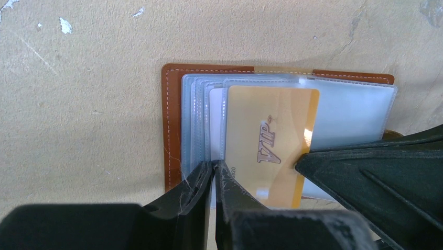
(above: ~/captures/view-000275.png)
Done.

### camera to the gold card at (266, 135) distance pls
About 13.9cm.

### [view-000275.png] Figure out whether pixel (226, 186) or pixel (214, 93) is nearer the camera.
Pixel (226, 186).

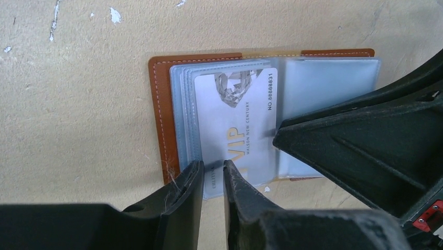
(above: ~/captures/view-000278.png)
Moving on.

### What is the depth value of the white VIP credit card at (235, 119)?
About 14.7cm.

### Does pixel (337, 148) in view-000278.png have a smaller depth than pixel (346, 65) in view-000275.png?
Yes.

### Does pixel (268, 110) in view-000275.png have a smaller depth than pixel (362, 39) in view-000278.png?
Yes.

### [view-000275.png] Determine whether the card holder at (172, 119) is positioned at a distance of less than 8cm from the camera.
No.

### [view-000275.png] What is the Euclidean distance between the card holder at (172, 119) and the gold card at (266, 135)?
About 5.9cm.

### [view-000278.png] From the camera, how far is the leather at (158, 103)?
About 14.1cm.

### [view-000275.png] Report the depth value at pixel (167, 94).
About 13.7cm.

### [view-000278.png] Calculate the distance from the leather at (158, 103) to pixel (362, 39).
About 16.5cm.

